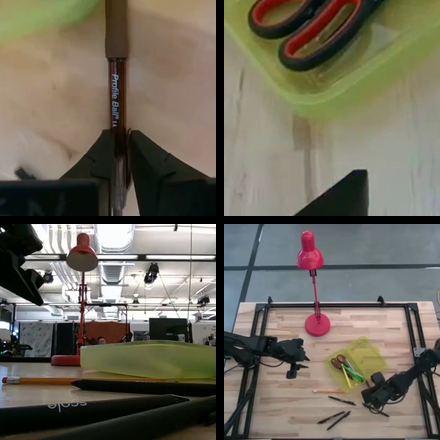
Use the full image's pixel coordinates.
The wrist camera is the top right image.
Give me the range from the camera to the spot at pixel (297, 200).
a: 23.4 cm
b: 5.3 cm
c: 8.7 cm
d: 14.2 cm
a

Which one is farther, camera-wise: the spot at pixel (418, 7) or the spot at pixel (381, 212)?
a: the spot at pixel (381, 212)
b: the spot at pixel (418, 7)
b

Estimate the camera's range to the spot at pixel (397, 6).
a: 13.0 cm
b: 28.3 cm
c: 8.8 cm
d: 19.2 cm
b

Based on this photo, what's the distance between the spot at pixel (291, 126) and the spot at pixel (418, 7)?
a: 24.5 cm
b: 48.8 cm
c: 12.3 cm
c

